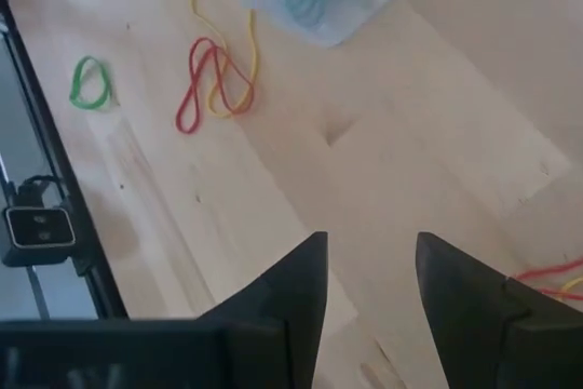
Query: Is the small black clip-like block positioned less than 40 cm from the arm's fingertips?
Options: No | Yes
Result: Yes
